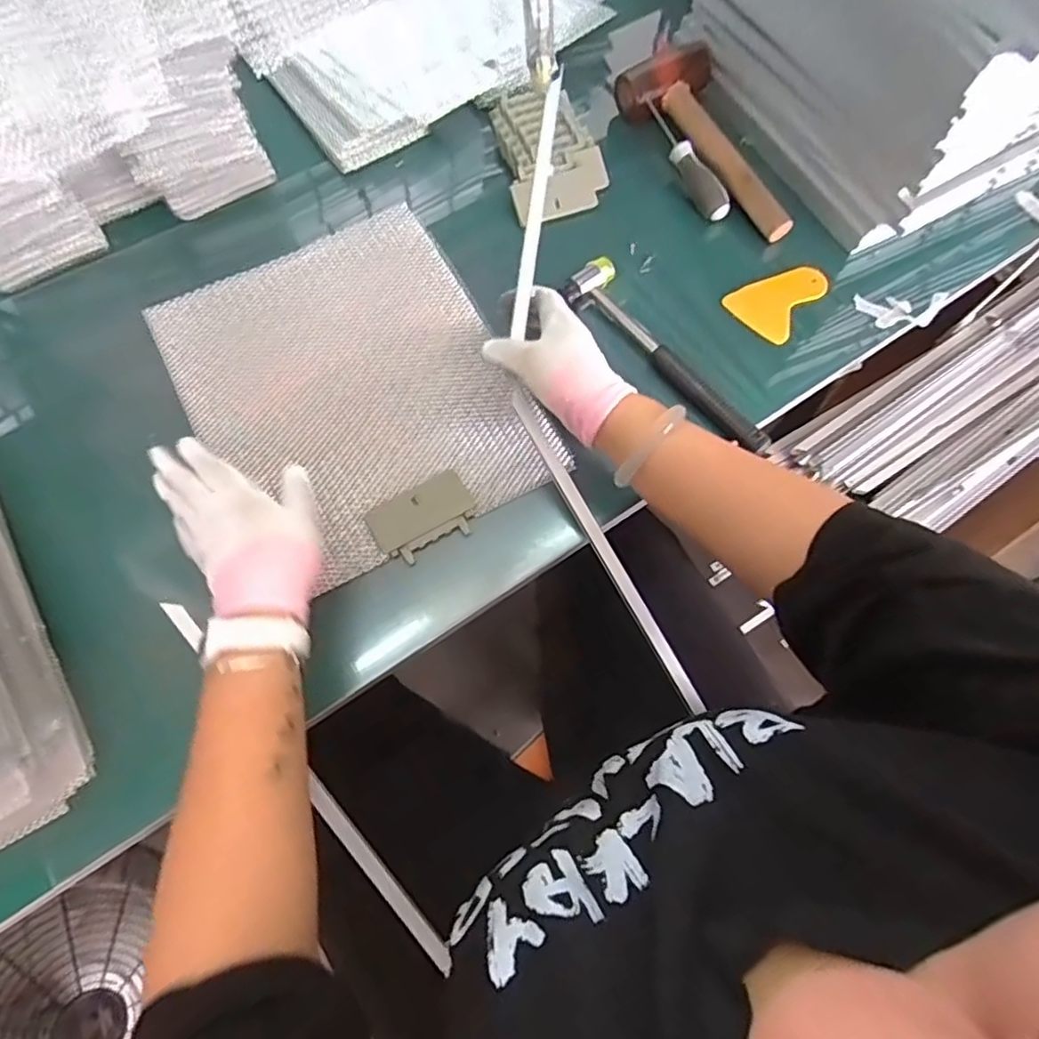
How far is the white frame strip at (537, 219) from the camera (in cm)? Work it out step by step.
Edge pixels: (557, 70), (517, 339)
Real size ≈ 22.9 cm
Size in the image = √((557 − 517)² + (339 − 70)²) = 272 px
Focal length ≈ 640 px
Depth = focal length × real size / size in the image = 640 × 22.9 / 272 = 53.9 cm
